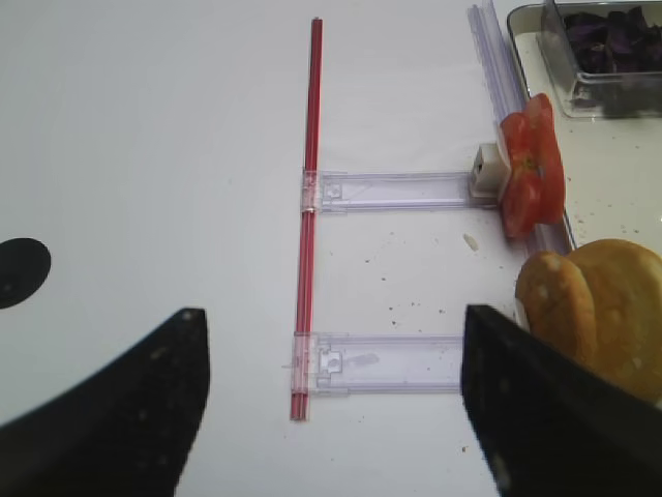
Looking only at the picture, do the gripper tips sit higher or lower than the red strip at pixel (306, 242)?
The gripper tips are lower in the picture.
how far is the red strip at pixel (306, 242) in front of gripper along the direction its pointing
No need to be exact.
About 25 cm along the axis.
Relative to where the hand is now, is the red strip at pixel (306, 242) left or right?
Left!
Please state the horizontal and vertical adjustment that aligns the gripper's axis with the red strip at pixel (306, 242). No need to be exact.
It's 2 cm left and 8 cm down in the gripper's frame.
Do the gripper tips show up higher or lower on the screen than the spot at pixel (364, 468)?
The gripper tips are higher in the photo.
